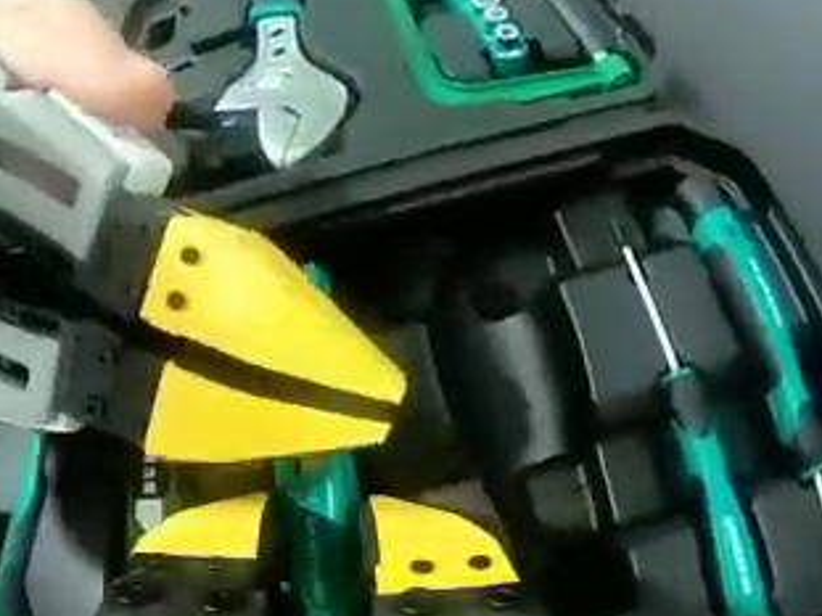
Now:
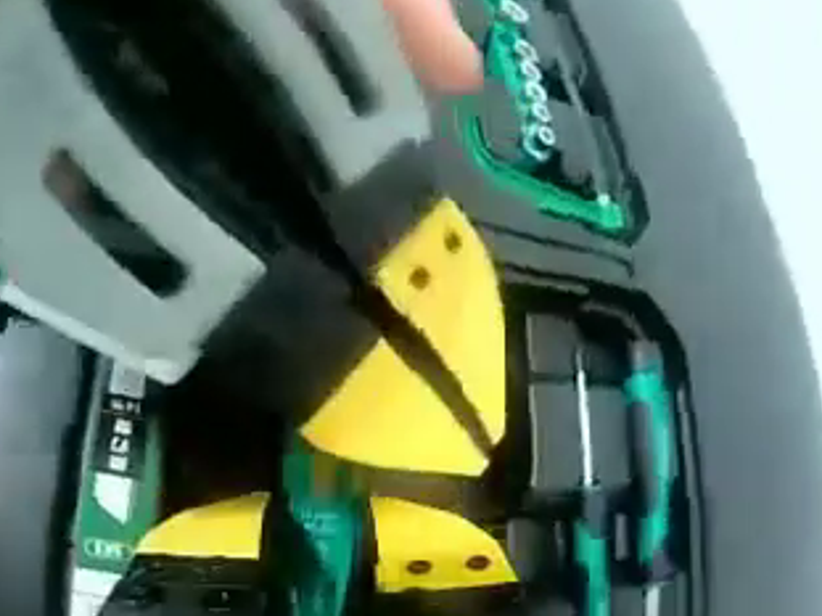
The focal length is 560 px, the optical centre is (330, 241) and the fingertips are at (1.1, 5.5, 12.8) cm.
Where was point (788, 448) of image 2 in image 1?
out of view
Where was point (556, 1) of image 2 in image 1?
out of view
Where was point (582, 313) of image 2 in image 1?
[620, 179]
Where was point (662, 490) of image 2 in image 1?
[781, 343]
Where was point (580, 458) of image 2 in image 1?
[656, 345]
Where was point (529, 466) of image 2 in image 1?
[586, 377]
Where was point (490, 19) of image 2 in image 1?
out of view
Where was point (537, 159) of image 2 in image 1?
[511, 58]
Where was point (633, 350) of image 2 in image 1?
[686, 192]
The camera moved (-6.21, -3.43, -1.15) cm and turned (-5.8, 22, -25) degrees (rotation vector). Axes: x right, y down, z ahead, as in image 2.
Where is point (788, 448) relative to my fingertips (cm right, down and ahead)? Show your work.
Same point in image 1: out of view, so can't triangulate
Depth ≈ 20.1 cm
Right of the camera ≈ 23.7 cm
Down from the camera ≈ 10.7 cm
From the fingertips = (right, down, depth) - fingertips = (23.7, 10.7, 20.1) - (1.1, 5.5, 12.8) = (22.6, 5.2, 7.3) cm
Between the fingers? no
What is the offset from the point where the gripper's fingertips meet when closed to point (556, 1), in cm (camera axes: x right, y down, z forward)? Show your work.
Same point in image 1: out of view, so can't triangulate
Depth ≈ 27.6 cm
Right of the camera ≈ 12.7 cm
Down from the camera ≈ -13.5 cm
From the fingertips = (right, down, depth) - fingertips = (12.7, -13.5, 27.6) - (1.1, 5.5, 12.8) = (11.6, -19.0, 14.8) cm
Between the fingers? no
